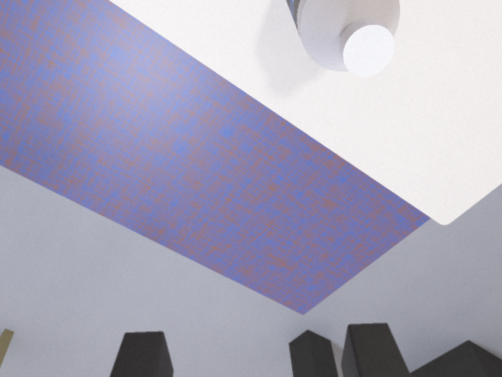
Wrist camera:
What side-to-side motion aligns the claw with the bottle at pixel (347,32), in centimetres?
6.1 centimetres right
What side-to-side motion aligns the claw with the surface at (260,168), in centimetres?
2.2 centimetres right
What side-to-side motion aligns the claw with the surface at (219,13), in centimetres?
1.9 centimetres left
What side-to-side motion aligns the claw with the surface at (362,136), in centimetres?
13.3 centimetres right
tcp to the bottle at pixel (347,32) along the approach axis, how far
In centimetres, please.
21.9 centimetres
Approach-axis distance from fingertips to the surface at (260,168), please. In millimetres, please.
386 millimetres
